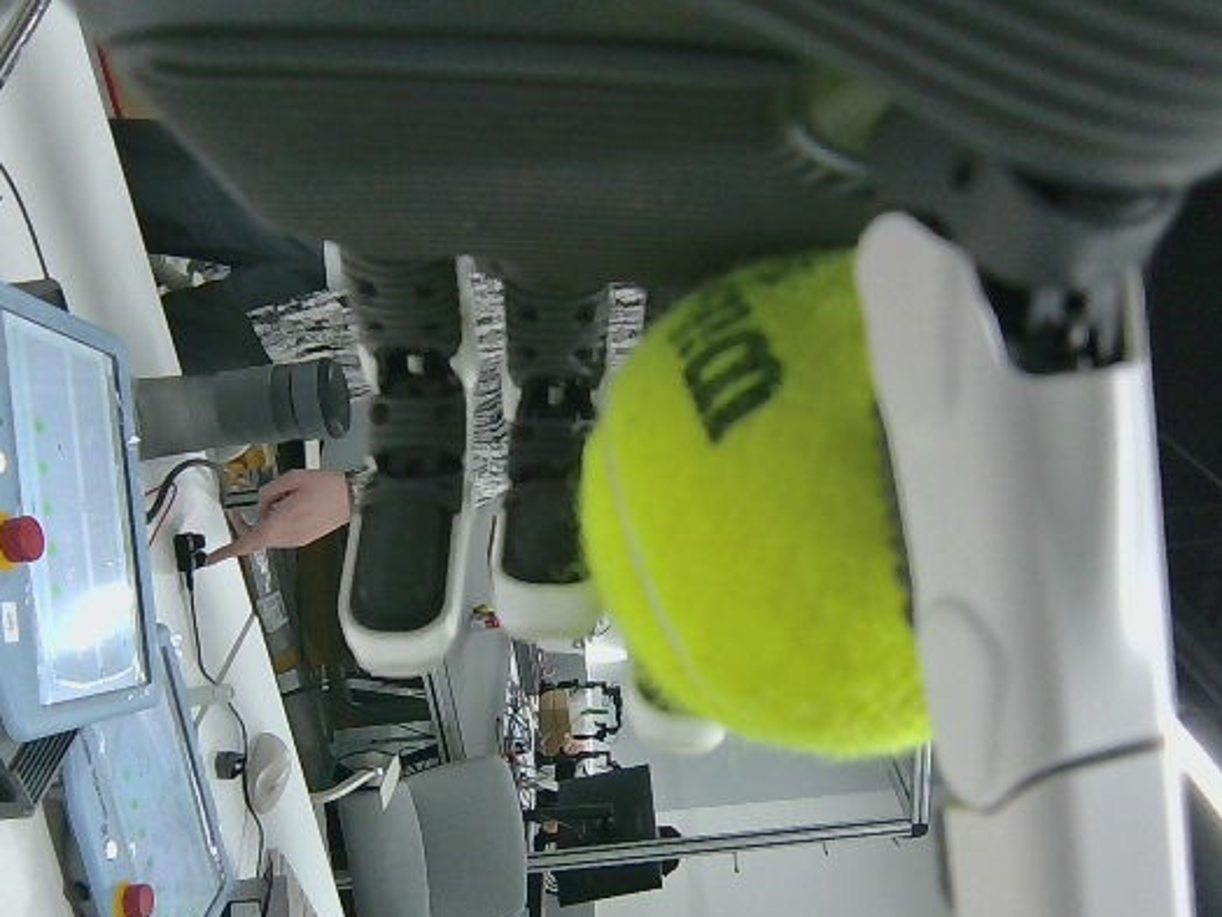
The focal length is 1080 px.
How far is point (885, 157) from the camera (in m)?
0.075
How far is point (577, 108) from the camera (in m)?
0.080
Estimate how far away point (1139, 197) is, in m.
0.067
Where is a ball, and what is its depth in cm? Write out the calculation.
Position in the image: (749, 505)
Opposite edges: (701, 287), (774, 743)
Size in pixels = sqrt((774 - 701)^2 + (743 - 287)^2) = 462 px
True size ≈ 4.6 cm
Depth = focal length * true size / size in pixels = 1080 * 4.6 / 462 = 10.8 cm
